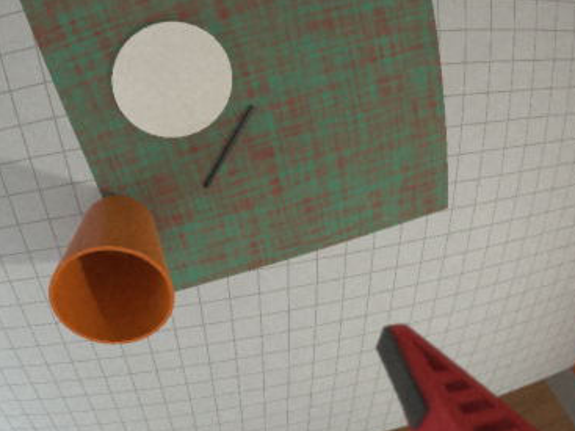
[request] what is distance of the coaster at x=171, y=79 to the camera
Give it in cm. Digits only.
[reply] 33.5
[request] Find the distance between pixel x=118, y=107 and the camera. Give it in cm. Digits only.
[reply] 33.7
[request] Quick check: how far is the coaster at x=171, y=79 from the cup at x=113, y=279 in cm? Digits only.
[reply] 17.0
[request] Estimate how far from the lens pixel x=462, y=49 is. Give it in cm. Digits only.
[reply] 38.9
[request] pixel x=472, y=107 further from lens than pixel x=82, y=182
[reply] Yep.
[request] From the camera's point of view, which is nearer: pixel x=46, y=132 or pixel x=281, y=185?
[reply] pixel x=46, y=132
